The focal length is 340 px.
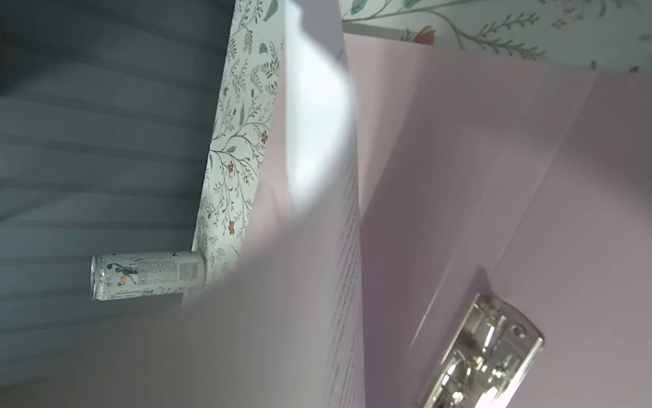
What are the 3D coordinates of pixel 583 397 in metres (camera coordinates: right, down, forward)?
(0.104, 0.074, 0.148)

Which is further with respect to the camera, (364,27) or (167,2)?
(167,2)

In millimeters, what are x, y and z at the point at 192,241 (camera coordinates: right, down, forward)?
(-246, 63, 592)

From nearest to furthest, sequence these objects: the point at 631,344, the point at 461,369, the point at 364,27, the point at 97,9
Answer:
the point at 631,344
the point at 461,369
the point at 364,27
the point at 97,9

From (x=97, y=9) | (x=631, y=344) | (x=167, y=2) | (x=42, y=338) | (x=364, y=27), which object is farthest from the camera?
(x=42, y=338)

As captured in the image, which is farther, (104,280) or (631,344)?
(104,280)

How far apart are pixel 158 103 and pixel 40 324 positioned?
38.0cm

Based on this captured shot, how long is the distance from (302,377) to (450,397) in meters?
0.15

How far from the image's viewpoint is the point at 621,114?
14.9 cm

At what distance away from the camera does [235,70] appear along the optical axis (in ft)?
1.45

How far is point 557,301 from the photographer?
159 millimetres

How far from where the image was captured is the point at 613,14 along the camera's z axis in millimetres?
154

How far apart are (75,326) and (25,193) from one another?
0.23m

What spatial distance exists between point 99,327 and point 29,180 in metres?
0.27

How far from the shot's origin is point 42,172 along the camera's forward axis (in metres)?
0.42

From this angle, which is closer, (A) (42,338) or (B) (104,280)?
(B) (104,280)

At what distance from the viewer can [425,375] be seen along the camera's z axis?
8.18 inches

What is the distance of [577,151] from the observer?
6.25 inches

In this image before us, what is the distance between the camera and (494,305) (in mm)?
180

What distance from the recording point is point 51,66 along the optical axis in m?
0.39

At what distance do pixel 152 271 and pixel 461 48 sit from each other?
42.8 centimetres

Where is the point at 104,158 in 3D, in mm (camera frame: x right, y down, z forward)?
(-325, -62, 461)
